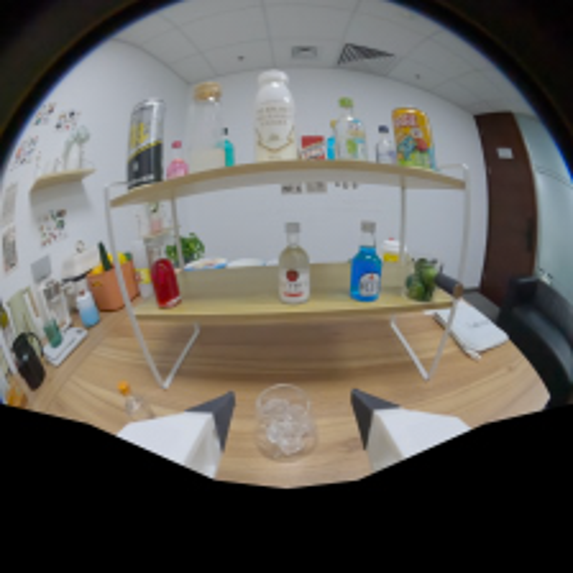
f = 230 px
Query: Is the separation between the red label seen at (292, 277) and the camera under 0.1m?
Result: Nope.
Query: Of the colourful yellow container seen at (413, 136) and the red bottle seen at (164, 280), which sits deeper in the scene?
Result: The red bottle.
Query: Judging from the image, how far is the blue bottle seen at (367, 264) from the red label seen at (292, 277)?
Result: 0.09m.
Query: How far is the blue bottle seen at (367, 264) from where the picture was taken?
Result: 0.26m.
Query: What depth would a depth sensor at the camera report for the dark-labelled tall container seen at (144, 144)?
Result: 0.20m.
